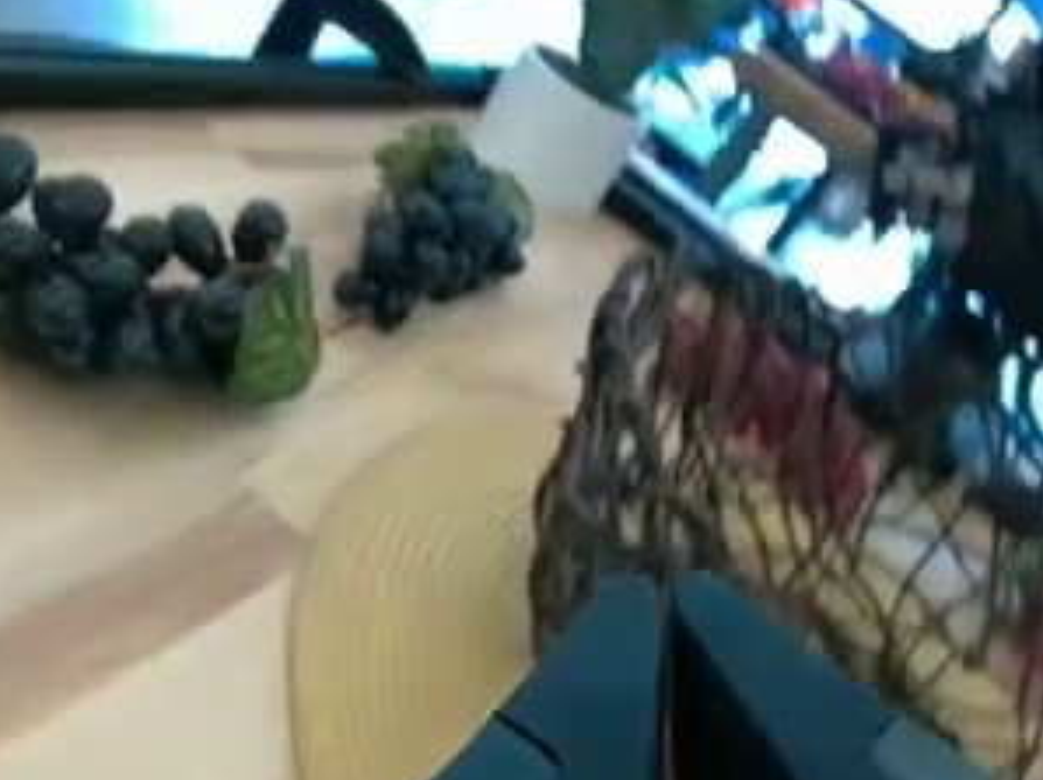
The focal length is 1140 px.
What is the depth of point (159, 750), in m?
0.267
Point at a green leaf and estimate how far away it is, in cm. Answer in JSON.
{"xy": [281, 341], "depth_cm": 36.6}
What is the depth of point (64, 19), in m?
2.635
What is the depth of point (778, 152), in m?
2.083
